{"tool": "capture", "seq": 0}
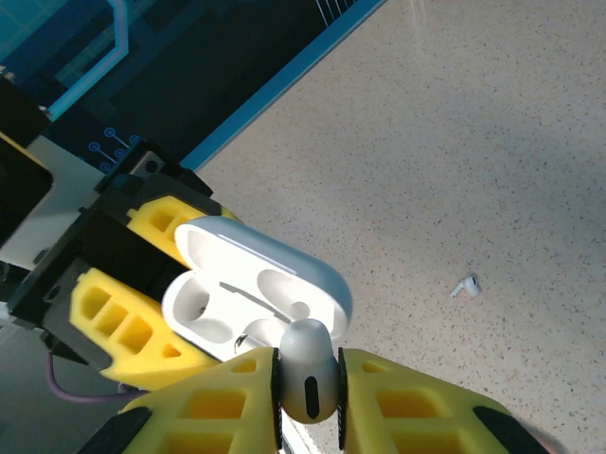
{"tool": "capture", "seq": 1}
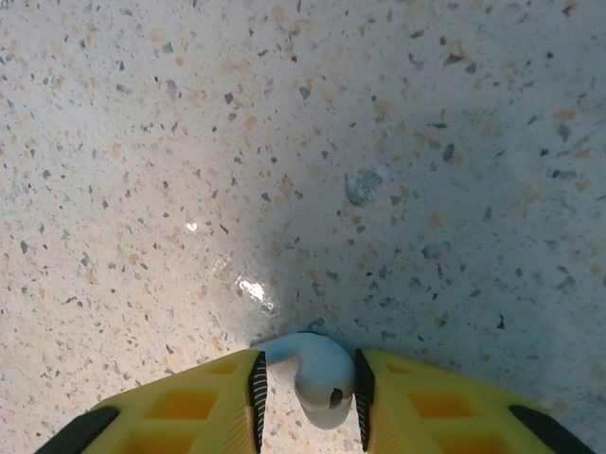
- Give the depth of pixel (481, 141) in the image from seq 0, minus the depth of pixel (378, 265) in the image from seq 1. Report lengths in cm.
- 40.4 cm
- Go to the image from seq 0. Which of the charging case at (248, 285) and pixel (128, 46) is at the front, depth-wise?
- the charging case at (248, 285)
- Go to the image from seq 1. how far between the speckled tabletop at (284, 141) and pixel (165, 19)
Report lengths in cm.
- 4.5 cm
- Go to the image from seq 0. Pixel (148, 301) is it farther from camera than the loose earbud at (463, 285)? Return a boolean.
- false
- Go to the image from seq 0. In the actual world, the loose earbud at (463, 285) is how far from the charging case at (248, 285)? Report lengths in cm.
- 36.3 cm
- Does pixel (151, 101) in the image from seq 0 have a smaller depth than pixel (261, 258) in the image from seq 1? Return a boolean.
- false
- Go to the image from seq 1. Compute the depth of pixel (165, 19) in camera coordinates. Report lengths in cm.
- 9.4 cm
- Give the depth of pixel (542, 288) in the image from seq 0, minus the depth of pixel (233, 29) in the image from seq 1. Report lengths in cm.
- 30.0 cm
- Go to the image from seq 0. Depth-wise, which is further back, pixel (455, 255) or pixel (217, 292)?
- pixel (455, 255)
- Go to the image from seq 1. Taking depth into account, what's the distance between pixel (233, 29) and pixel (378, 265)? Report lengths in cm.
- 6.6 cm
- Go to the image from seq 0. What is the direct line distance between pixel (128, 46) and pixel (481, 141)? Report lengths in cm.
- 54.5 cm
